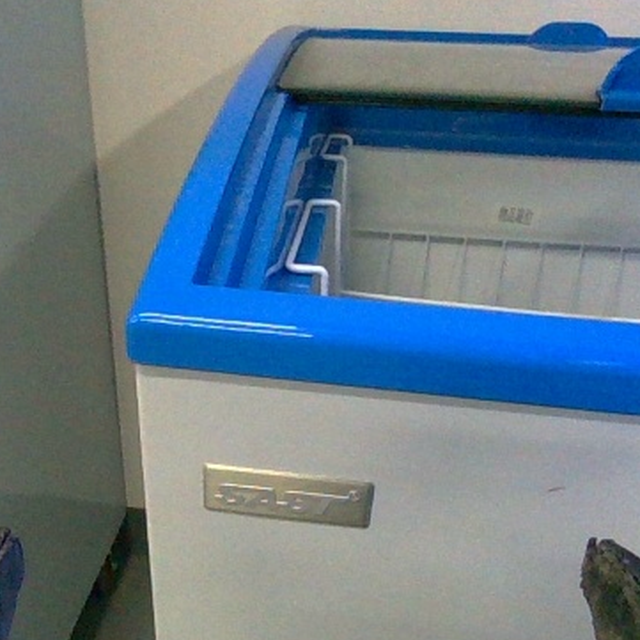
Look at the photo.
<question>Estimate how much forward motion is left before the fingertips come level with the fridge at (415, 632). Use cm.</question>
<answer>15.9</answer>
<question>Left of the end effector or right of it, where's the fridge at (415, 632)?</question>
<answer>right</answer>
